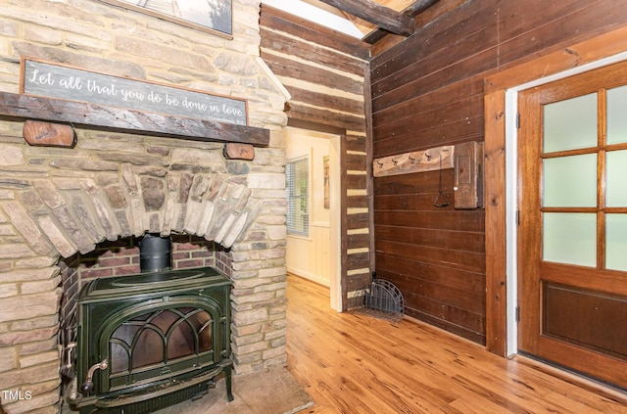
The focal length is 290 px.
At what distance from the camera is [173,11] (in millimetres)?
1847

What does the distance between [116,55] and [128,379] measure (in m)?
1.84

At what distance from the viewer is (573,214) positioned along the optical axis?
206 centimetres

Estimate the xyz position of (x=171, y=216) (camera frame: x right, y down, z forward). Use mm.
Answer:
(-891, 62, 1854)

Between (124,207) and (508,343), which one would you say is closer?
(124,207)

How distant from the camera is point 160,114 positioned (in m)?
1.74

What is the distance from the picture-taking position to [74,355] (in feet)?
5.92

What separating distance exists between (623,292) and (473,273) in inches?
35.1

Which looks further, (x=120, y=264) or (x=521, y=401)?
(x=120, y=264)

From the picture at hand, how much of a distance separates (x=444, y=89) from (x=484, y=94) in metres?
0.40

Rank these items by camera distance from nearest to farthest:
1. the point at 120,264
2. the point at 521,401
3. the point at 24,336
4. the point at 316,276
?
the point at 24,336 < the point at 521,401 < the point at 120,264 < the point at 316,276

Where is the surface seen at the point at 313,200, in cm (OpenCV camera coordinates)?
(-1, -11, 469)

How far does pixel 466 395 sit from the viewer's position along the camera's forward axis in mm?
1847

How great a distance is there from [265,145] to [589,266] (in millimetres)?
2359

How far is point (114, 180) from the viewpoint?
1690 mm

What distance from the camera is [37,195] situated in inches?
59.6

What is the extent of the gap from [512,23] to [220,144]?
2364 mm

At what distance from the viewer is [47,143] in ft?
4.91

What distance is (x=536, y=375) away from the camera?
2057mm

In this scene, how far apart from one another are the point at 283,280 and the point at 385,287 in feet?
5.03

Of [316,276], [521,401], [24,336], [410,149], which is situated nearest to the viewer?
[24,336]

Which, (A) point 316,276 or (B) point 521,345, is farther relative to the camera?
(A) point 316,276

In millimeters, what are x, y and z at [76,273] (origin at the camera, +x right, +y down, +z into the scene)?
(-1649, 464, 2053)
